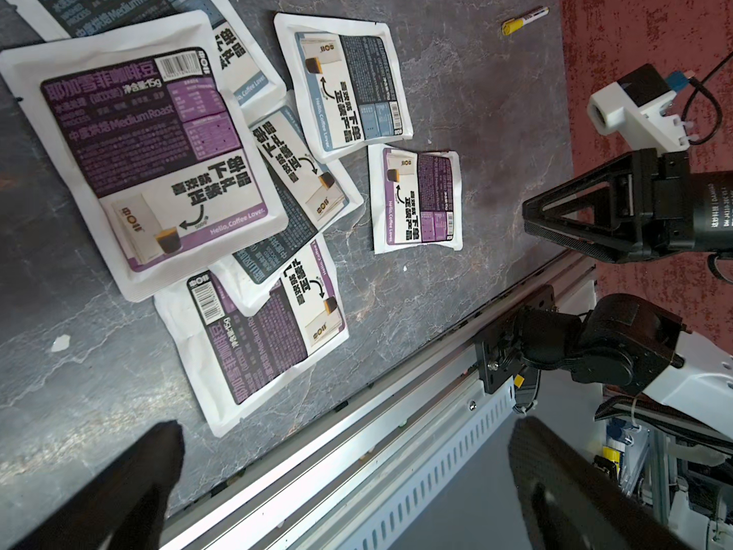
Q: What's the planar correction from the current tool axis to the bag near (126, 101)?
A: Left 11.2 centimeters; up 6.8 centimeters.
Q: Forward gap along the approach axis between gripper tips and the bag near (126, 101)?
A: 12.6 centimeters.
